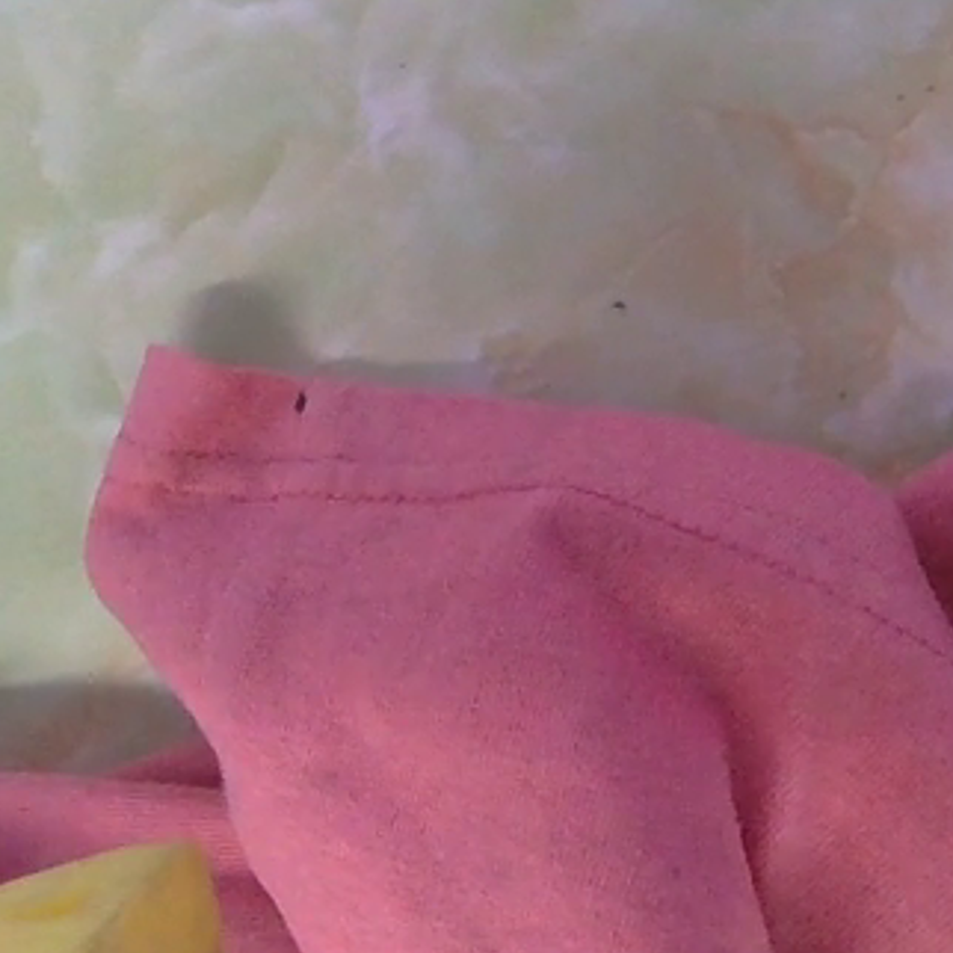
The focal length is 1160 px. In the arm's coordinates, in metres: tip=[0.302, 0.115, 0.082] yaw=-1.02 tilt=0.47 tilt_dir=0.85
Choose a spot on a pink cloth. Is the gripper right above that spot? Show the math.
Pink cloth: at (652, 747)
Spot straight below the gripper: (673, 769)
Gap right in the image ≈ -0.002 m
Gap up in the image ≈ 0.002 m
Image right, in the arm's axes = (cos(yaw), sin(yaw)) = (cos(-1.02), sin(-1.02)) = (0.523, -0.852)
Image up, in the arm's axes = (-sin(yaw), cos(yaw)) = (0.852, 0.523)
Move = gap right · image right + gap up · image up = -0.002 · (0.523, -0.852) + 0.002 · (0.852, 0.523) = (0.001, 0.003) m
Goal = tip + move = (0.302, 0.115) + (0.001, 0.003) = (0.303, 0.118) m
Distance to move = √(0.001² + 0.003²) = 0.003 m
Lined up (within 0.02 m)? 0.003 < 0.02, so yes
